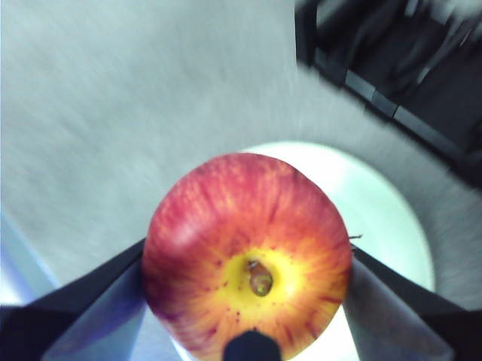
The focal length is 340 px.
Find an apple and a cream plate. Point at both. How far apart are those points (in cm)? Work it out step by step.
Apple: at (248, 251), depth ≈ 10.2 cm
Cream plate: at (375, 212), depth ≈ 26.7 cm
Gap in the image plane ≈ 10.0 cm
Depth gap = 26.7 - 10.2 = 16.5 cm
Total distance = √(gap in the image plane² + depth gap²) = √(10.0² + 16.5²) = 19.3 cm
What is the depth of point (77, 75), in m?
0.364
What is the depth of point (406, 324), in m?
0.086
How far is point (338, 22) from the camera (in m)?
0.292
